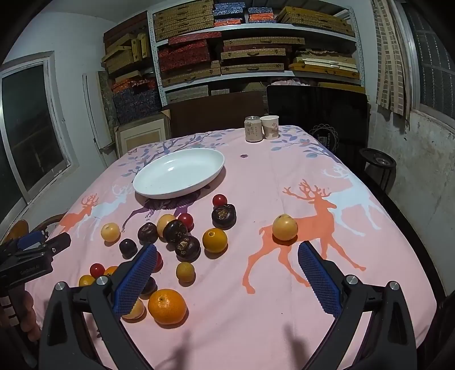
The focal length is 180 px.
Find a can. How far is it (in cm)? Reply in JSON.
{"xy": [253, 123], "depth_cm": 59.2}
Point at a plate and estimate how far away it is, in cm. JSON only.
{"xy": [181, 172], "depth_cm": 48.9}
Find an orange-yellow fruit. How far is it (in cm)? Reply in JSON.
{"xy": [166, 306], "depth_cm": 15.7}
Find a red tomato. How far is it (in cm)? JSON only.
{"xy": [218, 201], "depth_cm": 33.2}
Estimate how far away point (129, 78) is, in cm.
131.6
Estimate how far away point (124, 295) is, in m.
0.06
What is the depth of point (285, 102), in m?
1.22
